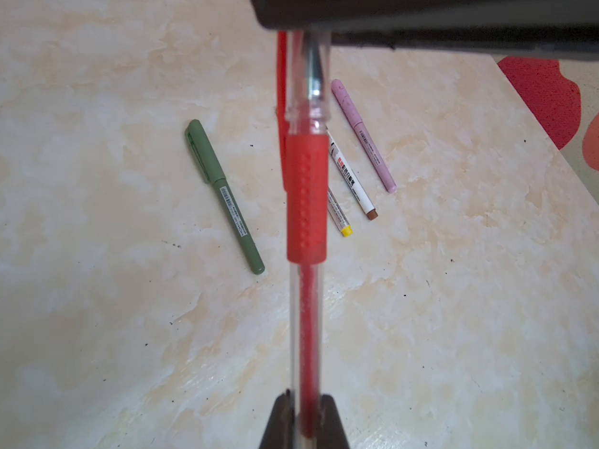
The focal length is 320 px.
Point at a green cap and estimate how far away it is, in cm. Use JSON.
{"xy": [196, 136], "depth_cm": 27.6}
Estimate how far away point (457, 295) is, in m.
0.329
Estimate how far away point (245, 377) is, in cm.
23.0
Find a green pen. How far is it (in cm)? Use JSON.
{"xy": [212, 174], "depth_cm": 26.9}
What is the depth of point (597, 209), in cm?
49.0
